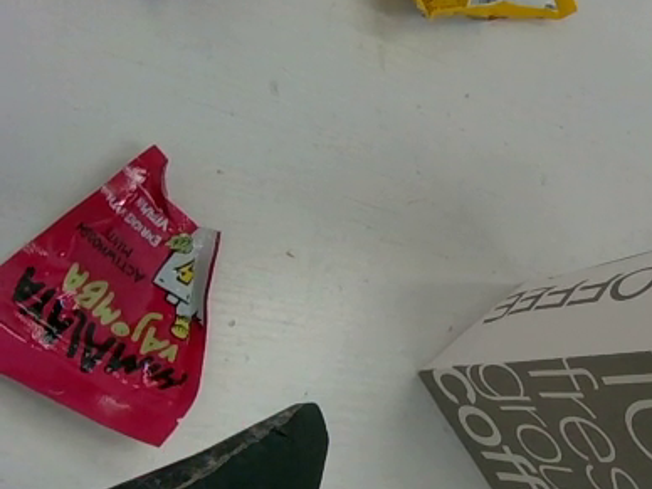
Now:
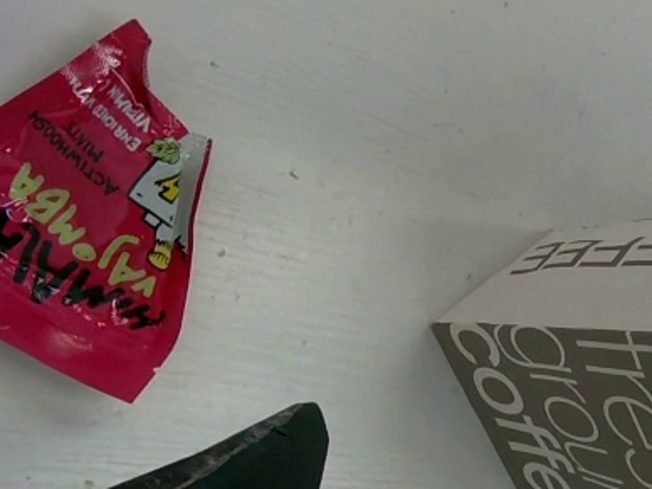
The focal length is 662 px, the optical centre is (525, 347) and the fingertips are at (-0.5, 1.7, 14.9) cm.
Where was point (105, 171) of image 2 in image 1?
[135, 264]
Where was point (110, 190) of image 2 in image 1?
[138, 278]
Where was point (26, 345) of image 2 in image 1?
[76, 405]
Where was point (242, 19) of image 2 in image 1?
[242, 133]
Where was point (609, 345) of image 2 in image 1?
[552, 372]
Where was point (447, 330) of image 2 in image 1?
[432, 375]
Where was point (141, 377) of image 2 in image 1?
[168, 427]
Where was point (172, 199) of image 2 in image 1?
[188, 281]
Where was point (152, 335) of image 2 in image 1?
[176, 393]
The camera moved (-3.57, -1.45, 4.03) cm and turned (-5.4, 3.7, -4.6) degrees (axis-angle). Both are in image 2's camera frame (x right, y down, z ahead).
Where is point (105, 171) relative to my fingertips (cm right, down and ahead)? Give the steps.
Match in image 1: (135, 264)
Lens distortion: small
With the camera's turn undone = (135, 264) rotated by (5.4, -3.7, 4.6) degrees = (78, 160)
Shift in x = 78 - 105 = -27 px
Pixels from centre = 78 - 525 = -447 px
Depth = (focal length * move right - pixels from centre * move ahead) / shift = (662 * (-3.57) - (-447) * 4.03) / (-27) = (-2363.34 - (-1801.41)) / (-27) = -561.93 / (-27) = 20.8 cm
Right of the camera ~ -13.4 cm
Down from the camera ~ -5.6 cm
Offset = (right, down, depth) - fingertips = (-13.4, -5.6, 20.8) - (-0.5, 1.7, 14.9) = (-12.9, -7.3, 5.9) cm
Between the fingers? no
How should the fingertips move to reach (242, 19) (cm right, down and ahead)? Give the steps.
Match in image 1: (242, 133)
Lens distortion: small
With the camera's turn undone = (242, 133) rotated by (5.4, -3.7, 4.6) degrees = (200, 28)
Shift in x = 200 - 242 = -42 px
Pixels from centre = 200 - 525 = -325 px
Depth = (focal length * move right - pixels from centre * move ahead) / shift = (662 * (-3.57) - (-325) * 4.03) / (-42) = (-2363.34 - (-1309.75)) / (-42) = -1053.59 / (-42) = 25.1 cm
Right of the camera ~ -10.8 cm
Down from the camera ~ -12.7 cm
Offset = (right, down, depth) - fingertips = (-10.8, -12.7, 25.1) - (-0.5, 1.7, 14.9) = (-10.3, -14.4, 10.2) cm
Between the fingers? no
